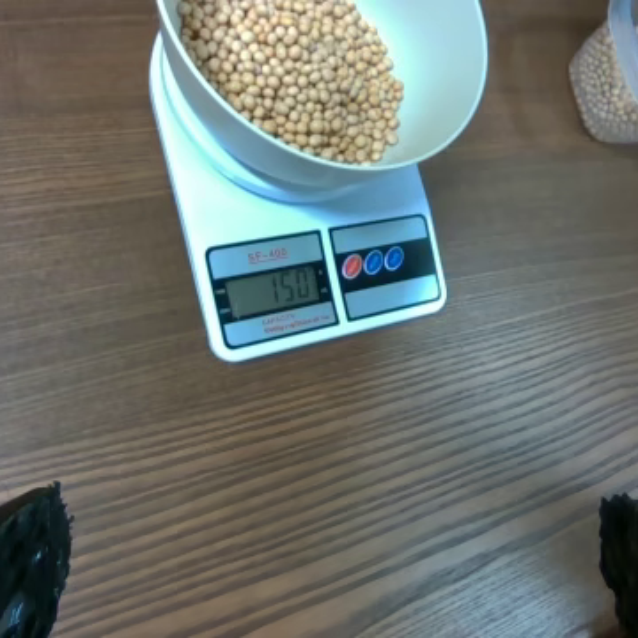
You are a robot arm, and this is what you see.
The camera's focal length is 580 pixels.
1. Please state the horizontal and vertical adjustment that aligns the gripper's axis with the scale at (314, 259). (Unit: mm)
left: 20 millimetres and down: 41 millimetres
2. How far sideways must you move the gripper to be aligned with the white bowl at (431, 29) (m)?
right: 0.05 metres
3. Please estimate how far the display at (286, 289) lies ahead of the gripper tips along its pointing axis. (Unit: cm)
22 centimetres
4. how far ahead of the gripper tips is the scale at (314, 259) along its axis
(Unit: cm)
24 centimetres
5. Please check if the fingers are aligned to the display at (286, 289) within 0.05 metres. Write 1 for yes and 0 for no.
0
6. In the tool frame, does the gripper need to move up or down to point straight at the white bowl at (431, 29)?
up
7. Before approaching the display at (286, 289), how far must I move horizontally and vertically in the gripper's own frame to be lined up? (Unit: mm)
left: 35 millimetres and down: 54 millimetres
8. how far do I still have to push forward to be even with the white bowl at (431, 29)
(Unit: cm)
29 centimetres
